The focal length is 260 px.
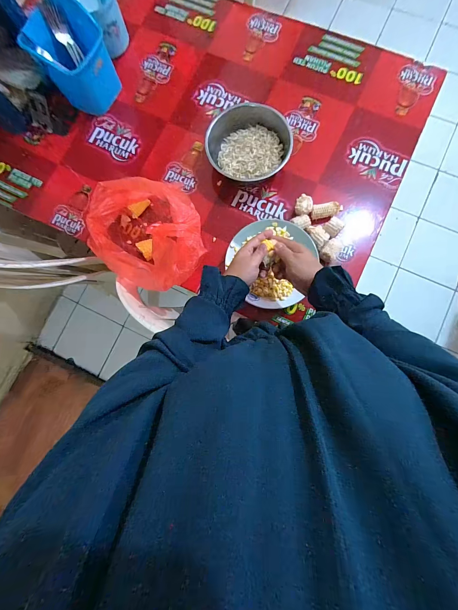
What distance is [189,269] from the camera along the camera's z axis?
0.508m

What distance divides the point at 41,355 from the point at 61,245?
743 millimetres

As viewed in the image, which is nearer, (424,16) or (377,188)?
(377,188)

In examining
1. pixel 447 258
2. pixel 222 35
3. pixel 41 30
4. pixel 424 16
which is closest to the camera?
pixel 41 30

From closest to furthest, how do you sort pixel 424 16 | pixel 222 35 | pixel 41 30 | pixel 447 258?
pixel 41 30, pixel 222 35, pixel 447 258, pixel 424 16

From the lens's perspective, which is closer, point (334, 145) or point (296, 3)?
point (334, 145)

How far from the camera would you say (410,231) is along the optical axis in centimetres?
133.4

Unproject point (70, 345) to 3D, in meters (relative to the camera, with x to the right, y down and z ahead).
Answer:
(-0.847, 0.215, 1.375)

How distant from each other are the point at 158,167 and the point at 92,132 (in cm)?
21.2

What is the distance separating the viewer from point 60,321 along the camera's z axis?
1381 millimetres

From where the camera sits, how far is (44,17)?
1.888 ft

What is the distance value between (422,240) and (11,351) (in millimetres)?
2180

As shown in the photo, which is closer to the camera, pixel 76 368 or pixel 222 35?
pixel 222 35

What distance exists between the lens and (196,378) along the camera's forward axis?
13.27 inches

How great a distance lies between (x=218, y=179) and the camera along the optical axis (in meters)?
0.660

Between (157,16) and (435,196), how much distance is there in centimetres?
145.9

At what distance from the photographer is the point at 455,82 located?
1.436 metres

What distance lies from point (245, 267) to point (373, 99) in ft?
2.009

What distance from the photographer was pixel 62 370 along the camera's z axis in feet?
4.509

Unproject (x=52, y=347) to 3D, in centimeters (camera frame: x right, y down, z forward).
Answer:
(-93.8, 22.7, 136.4)

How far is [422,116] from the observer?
0.637 meters

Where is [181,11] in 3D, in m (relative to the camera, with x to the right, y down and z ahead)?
(-0.132, -0.819, 0.717)

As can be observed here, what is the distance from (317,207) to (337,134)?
0.214 metres
